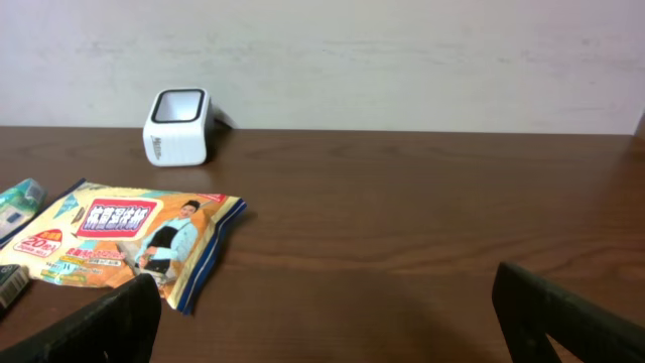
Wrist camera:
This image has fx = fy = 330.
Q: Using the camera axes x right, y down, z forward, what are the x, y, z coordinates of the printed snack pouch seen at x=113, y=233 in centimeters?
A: (-19.6, 5.1, 30.9)
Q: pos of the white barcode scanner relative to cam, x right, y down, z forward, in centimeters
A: (-20.1, -7.8, 46.9)
